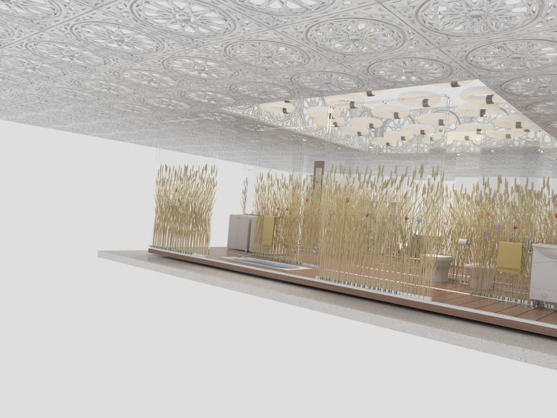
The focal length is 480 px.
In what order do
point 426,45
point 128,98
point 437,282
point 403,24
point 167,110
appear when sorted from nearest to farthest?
point 403,24 → point 426,45 → point 437,282 → point 128,98 → point 167,110

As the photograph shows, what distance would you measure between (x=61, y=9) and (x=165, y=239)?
550 cm

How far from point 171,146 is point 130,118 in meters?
2.03

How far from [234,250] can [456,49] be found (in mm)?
7096

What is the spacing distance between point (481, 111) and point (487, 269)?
3.33 m

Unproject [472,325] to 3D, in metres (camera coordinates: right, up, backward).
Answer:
(2.24, -1.35, -5.58)

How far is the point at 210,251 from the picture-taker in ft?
33.2

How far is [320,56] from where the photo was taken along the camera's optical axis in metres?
5.59

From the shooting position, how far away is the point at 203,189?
898 centimetres

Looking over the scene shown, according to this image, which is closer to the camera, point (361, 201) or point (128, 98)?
point (361, 201)

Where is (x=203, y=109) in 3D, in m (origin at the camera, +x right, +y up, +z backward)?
(-1.44, 1.91, -9.29)

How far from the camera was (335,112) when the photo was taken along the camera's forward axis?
281 inches

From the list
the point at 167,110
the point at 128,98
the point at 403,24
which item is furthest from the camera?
the point at 167,110

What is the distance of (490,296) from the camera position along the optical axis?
6.76 metres

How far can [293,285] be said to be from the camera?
24.6 feet

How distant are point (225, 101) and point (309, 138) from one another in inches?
66.8

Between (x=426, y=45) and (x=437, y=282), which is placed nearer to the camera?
(x=426, y=45)

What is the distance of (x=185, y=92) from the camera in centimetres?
796

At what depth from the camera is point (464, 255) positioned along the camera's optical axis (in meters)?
8.26

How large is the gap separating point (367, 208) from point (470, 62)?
7.48ft

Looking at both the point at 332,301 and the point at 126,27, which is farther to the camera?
the point at 332,301

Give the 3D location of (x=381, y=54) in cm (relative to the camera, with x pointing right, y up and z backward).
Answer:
(114, 171, -535)

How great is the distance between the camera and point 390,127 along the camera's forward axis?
257 inches
